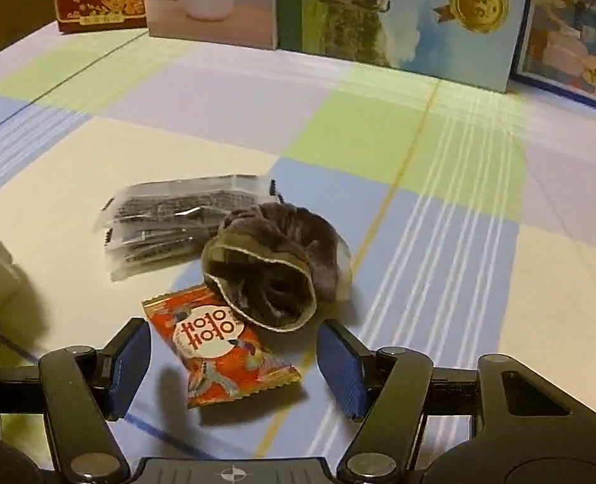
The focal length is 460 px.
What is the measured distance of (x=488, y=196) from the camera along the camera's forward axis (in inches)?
10.30

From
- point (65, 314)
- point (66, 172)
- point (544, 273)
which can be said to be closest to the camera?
point (65, 314)

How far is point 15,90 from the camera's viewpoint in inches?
13.48

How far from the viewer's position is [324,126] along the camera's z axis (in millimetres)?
306

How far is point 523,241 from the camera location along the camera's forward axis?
236mm

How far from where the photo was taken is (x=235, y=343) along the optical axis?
16.6 cm

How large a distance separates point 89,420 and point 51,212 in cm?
20.7

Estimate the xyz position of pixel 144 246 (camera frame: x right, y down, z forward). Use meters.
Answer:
(-0.070, 0.002, 0.209)

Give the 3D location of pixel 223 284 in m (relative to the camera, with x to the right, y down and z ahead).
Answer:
(-0.026, 0.015, 0.161)

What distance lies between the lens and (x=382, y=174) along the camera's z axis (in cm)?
27.1

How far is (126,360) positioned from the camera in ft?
0.347

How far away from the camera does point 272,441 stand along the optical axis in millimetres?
161

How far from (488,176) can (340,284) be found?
0.150m

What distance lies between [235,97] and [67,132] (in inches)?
4.89

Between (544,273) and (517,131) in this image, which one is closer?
(544,273)

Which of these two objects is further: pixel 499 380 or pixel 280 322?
pixel 280 322

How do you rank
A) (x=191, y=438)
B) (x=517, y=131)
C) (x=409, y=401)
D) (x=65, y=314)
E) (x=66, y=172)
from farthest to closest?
(x=517, y=131), (x=66, y=172), (x=65, y=314), (x=191, y=438), (x=409, y=401)

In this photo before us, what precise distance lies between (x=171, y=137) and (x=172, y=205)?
0.100 meters

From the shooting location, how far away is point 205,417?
6.53 inches

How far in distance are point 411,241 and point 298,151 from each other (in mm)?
93

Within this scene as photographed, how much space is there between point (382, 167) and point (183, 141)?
125 millimetres

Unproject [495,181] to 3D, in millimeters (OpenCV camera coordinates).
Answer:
(122, -35, 271)

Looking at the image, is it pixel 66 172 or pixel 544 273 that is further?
pixel 66 172
